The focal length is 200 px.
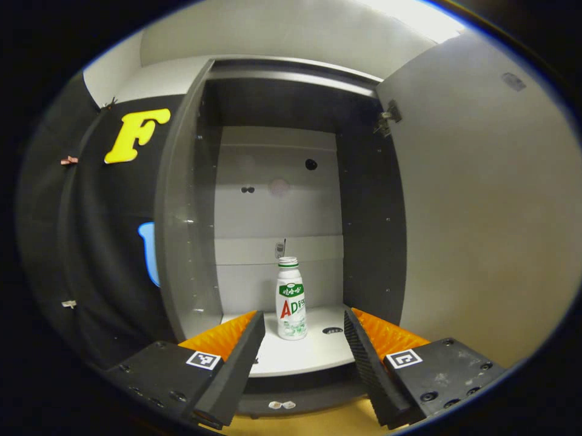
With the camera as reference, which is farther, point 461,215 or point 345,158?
point 345,158

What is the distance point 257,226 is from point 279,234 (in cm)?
6.3

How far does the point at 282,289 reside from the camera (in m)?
0.362

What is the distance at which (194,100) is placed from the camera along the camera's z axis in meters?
0.227

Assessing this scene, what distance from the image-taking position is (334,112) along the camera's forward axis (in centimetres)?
42.0

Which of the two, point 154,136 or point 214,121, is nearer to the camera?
point 214,121

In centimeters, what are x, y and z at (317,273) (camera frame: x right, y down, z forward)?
(7.6, 18.0, 52.9)

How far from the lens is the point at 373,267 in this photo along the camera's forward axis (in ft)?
1.257

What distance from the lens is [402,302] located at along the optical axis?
27.3 cm

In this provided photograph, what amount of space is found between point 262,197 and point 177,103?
80.1 centimetres

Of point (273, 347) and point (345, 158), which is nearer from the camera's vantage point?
point (273, 347)

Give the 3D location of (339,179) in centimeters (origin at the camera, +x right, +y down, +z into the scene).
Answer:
(14.5, -13.3, 56.2)

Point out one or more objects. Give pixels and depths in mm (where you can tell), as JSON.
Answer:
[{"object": "pale shelf", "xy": [310, 354], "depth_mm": 275}, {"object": "green-and-red label", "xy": [291, 298], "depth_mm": 355}, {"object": "tall dark-grey cabinet", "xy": [370, 242], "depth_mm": 400}, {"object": "flat pale cabinet door", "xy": [491, 230]}]

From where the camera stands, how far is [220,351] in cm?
8.2

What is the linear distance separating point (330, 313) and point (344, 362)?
0.224 m

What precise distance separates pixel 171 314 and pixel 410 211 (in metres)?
0.388

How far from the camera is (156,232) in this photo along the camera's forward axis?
0.187 meters

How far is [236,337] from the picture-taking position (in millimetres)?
102
